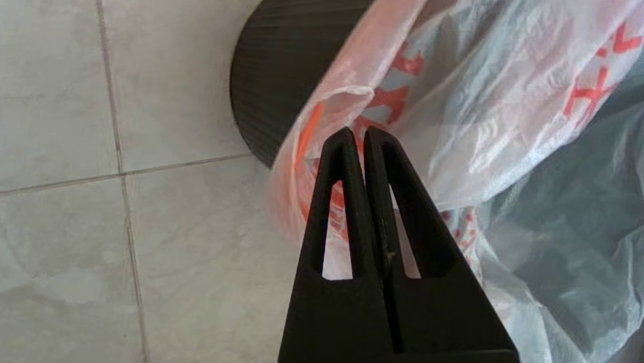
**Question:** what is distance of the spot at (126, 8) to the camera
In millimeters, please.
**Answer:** Approx. 329 millimeters

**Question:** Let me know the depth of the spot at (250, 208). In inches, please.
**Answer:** Approx. 16.9 inches

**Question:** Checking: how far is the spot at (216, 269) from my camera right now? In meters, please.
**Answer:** Approx. 0.429 meters

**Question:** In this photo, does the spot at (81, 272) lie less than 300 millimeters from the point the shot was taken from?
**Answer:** No

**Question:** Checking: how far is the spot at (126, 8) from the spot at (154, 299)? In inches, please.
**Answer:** Approx. 9.7 inches

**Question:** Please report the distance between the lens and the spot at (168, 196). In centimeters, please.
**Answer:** Approx. 38.6 centimeters

